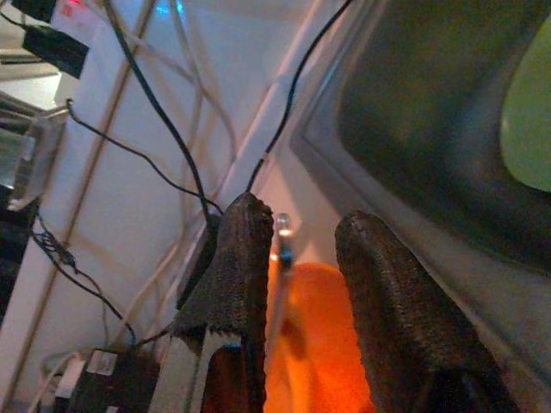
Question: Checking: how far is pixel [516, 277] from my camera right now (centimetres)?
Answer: 12.7 centimetres

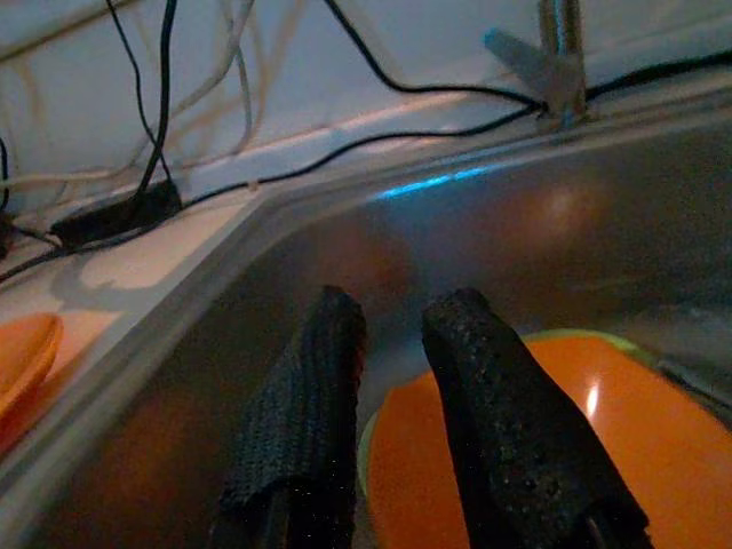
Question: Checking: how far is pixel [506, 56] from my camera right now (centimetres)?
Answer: 30.8 centimetres

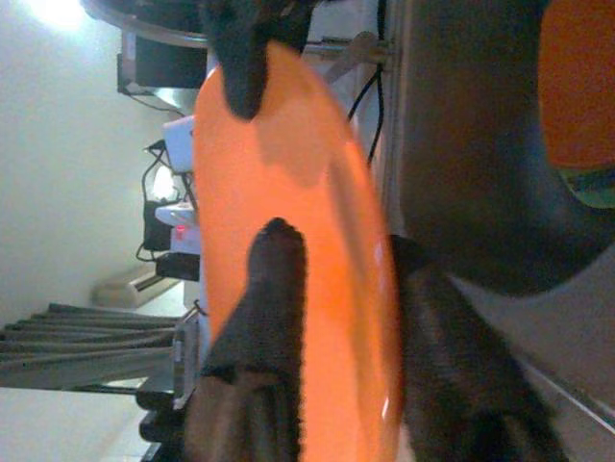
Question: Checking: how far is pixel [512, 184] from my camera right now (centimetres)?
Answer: 40.5 centimetres

